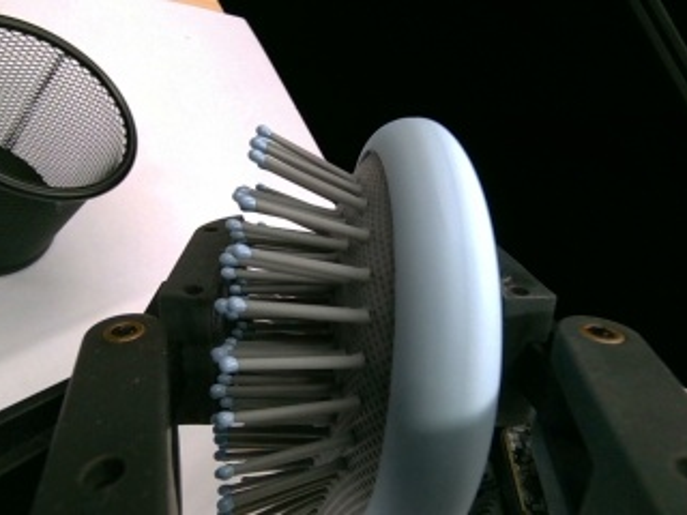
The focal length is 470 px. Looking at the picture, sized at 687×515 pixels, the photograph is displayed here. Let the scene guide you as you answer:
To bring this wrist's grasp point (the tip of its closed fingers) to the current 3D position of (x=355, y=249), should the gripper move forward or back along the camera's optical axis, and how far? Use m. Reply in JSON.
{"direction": "back", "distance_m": 0.022}

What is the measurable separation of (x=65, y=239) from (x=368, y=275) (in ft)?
0.849

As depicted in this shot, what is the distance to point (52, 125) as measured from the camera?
9.58 inches

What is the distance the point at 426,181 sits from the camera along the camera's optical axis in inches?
3.08

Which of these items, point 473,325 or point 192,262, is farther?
point 192,262

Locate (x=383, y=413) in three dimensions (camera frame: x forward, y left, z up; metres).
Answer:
(0.076, -0.006, -0.025)

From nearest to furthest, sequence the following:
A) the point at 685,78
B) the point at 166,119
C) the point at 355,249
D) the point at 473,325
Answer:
the point at 473,325
the point at 355,249
the point at 166,119
the point at 685,78

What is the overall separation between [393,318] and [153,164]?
32.5 centimetres

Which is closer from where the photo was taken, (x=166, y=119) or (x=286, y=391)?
(x=286, y=391)

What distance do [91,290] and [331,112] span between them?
38.40 inches

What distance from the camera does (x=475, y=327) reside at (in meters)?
0.069

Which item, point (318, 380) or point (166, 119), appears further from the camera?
point (166, 119)

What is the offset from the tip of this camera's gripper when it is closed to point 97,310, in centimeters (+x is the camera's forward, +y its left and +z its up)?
(16.1, 15.1, -3.0)

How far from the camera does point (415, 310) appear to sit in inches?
2.81

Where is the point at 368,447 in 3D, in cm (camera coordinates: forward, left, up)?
(7.8, -0.4, -3.1)

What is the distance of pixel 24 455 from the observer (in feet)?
0.203

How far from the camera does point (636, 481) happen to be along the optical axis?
54 millimetres

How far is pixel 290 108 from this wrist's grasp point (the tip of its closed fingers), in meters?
0.465

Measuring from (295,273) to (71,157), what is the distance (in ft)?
0.736

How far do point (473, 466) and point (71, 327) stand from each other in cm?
25.7

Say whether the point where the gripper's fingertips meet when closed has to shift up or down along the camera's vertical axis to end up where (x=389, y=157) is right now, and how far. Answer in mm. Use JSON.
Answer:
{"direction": "up", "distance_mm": 20}

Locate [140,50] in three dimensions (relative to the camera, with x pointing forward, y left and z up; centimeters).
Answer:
(38.5, 17.4, 17.8)

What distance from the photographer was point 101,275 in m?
0.284

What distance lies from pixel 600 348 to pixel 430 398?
0.028m

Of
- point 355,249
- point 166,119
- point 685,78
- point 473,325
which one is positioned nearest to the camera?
point 473,325

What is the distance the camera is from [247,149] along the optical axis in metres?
0.445

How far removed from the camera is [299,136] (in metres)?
0.529
